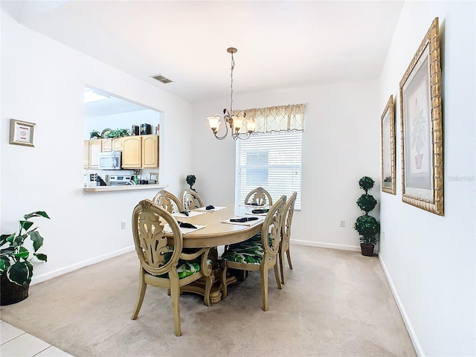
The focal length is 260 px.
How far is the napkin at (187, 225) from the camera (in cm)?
218.4
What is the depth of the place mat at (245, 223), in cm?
239.2
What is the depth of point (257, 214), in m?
2.91
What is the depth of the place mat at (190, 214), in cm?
285.7
